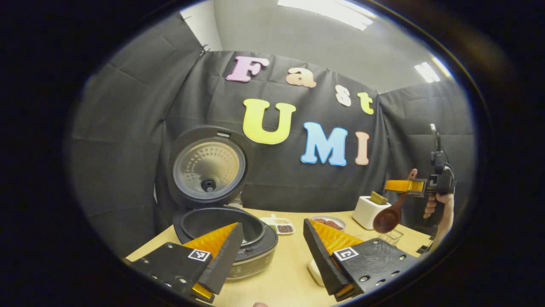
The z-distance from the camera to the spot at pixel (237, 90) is 84.9 centimeters.
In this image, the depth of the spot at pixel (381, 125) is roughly 100.2 centimeters.
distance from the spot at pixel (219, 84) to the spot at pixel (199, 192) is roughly 87.6 centimeters
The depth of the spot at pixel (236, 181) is 43.4 centimeters.
